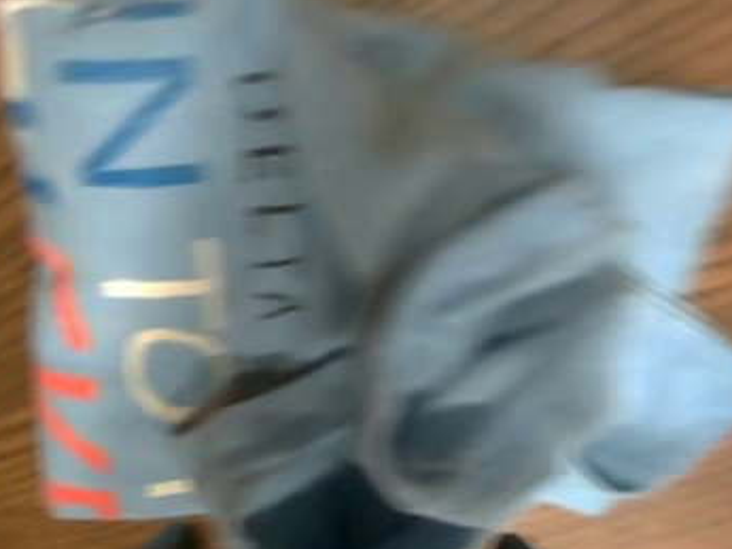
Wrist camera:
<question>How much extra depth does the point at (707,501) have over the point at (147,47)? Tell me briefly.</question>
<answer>10.5 centimeters more distance.</answer>
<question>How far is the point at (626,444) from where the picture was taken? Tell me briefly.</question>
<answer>23.4 centimeters from the camera.</answer>
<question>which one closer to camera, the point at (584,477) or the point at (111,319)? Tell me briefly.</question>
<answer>The point at (111,319) is closest.</answer>
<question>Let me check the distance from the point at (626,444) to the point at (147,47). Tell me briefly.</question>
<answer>Around 19.2 centimeters.</answer>
